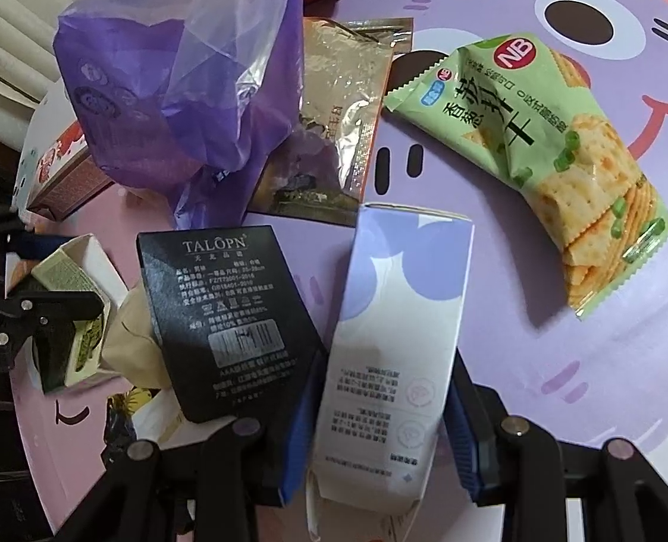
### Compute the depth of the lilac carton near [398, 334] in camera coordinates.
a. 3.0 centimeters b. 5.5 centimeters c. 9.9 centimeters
c.

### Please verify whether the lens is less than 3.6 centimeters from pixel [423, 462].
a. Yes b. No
b.

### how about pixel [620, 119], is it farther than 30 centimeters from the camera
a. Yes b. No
b.

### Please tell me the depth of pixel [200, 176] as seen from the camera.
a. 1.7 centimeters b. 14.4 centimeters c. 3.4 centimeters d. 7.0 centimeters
b.

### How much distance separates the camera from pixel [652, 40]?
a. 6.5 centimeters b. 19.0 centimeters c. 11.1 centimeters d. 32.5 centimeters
c.

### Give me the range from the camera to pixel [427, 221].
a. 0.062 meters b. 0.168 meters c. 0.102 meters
c.

